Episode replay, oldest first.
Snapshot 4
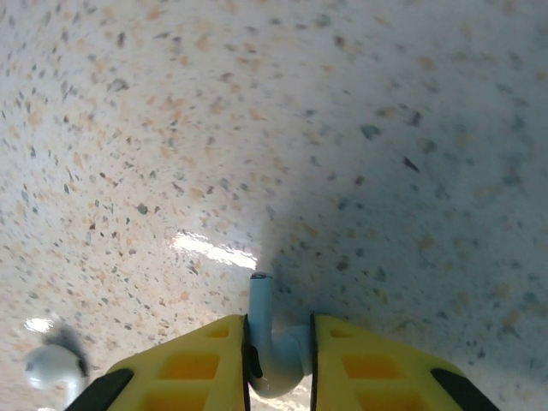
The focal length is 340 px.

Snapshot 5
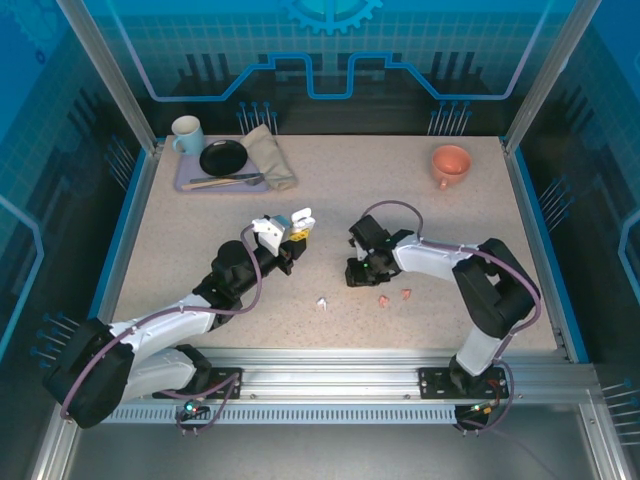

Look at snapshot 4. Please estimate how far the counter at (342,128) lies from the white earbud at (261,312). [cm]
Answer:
4.9
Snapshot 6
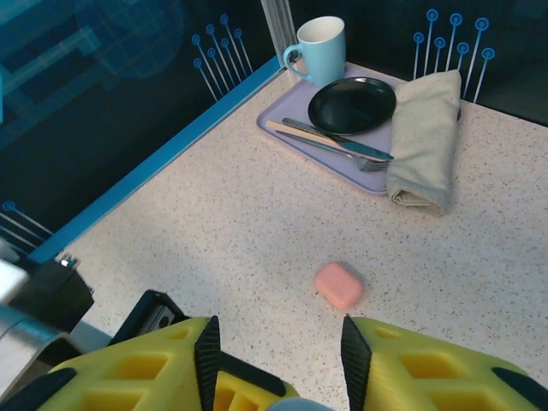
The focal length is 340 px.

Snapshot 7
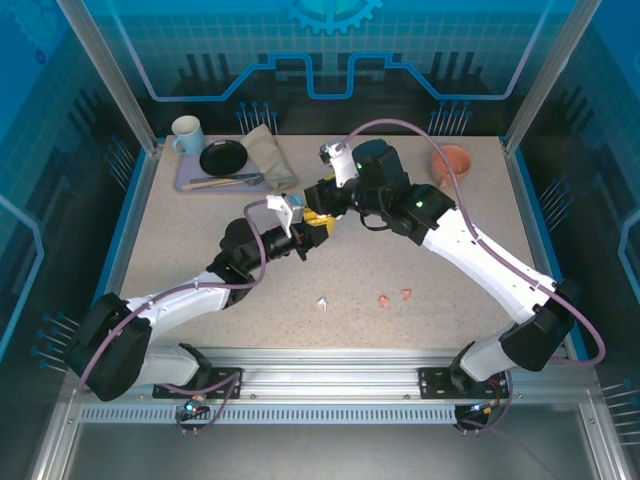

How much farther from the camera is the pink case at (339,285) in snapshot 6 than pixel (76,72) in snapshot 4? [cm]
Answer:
31.0
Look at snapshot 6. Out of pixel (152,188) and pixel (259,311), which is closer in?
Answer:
pixel (259,311)
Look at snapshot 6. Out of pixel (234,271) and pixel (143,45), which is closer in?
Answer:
pixel (234,271)
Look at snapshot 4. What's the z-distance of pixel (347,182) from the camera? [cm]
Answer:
8.2
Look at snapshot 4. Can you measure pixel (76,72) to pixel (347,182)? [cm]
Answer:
8.5
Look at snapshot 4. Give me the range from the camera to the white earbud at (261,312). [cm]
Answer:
8.4
